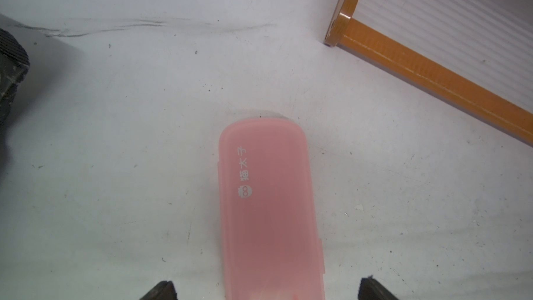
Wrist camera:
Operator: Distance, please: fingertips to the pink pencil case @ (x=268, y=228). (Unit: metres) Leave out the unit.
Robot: 0.064
